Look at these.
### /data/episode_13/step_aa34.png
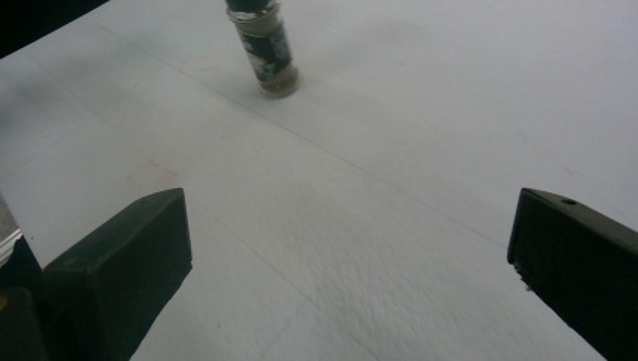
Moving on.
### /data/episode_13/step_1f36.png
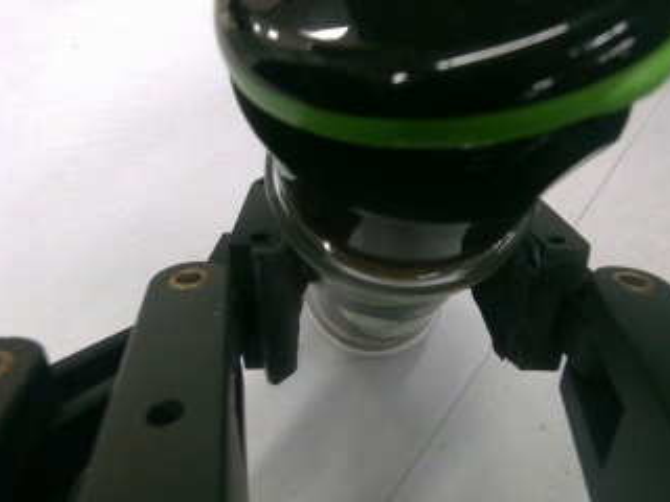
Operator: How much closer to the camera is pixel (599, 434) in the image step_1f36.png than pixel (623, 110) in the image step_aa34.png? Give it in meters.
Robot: 0.175 metres
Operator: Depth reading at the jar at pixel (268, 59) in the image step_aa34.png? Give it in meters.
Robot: ~0.268 metres
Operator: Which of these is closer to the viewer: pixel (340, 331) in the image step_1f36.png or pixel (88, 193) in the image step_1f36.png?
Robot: Pixel (340, 331) in the image step_1f36.png
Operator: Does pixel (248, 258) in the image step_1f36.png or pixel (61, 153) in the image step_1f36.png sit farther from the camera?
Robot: Pixel (61, 153) in the image step_1f36.png
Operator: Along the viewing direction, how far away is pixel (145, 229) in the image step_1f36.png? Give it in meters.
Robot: ~0.155 metres
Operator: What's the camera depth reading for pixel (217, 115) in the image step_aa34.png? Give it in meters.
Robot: ~0.303 metres
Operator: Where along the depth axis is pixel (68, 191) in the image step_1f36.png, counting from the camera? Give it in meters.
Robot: ~0.159 metres
